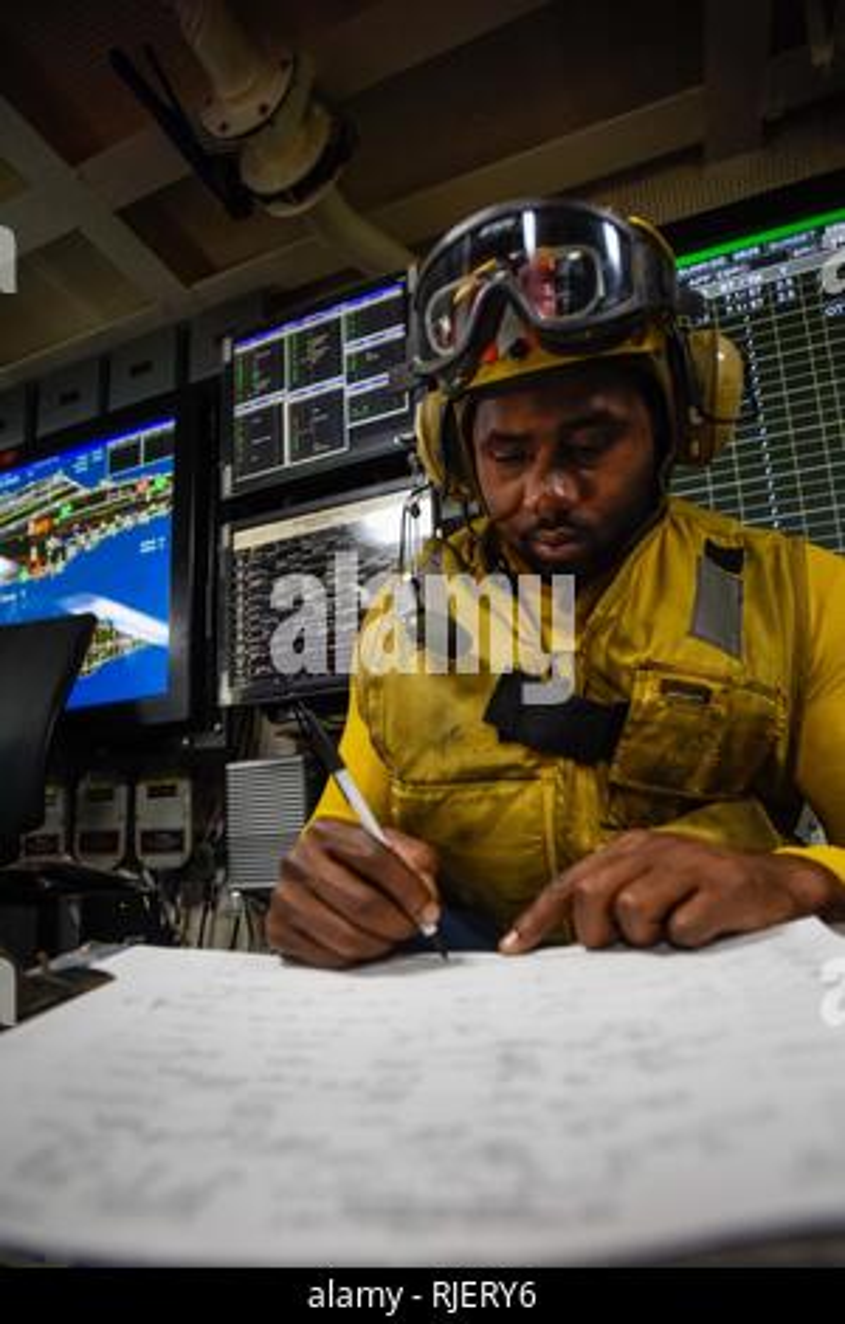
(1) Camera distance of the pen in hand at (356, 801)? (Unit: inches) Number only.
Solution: 18
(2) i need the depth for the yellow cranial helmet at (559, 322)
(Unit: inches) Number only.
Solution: 22
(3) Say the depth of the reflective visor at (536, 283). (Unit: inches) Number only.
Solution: 23
